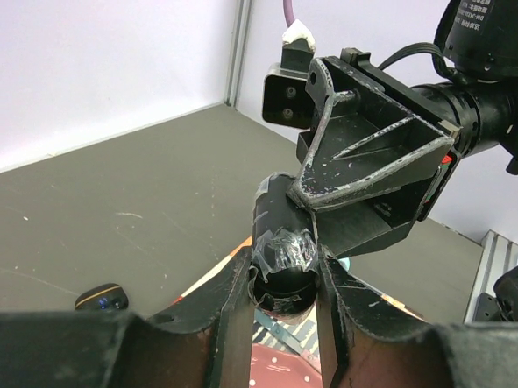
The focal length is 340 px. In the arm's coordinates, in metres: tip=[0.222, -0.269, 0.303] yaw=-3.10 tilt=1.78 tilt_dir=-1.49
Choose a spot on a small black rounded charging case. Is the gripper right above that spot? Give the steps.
Small black rounded charging case: at (102, 299)
Spot straight below the gripper: (285, 254)
Error right in the picture ≈ -0.163 m
Error up in the picture ≈ 0.141 m, ignoring height (the point only appears below the landing spot because of the viewpoint)
Picture right, in the arm's axes = (cos(yaw), sin(yaw)) = (cos(-3.10), sin(-3.10)) = (-0.999, -0.042)
Picture up, in the arm's axes = (-sin(yaw), cos(yaw)) = (0.042, -0.999)
Move = error right × picture right + error up × picture up = -0.163 × (-0.999, -0.042) + 0.141 × (0.042, -0.999) = (0.169, -0.134) m
Target = tip + move = (0.222, -0.269) + (0.169, -0.134) = (0.391, -0.403) m
Length of the move = √(0.169² + (-0.134)²) = 0.216 m
Lined up (within 0.02 m)? 0.216 ≥ 0.02, so no
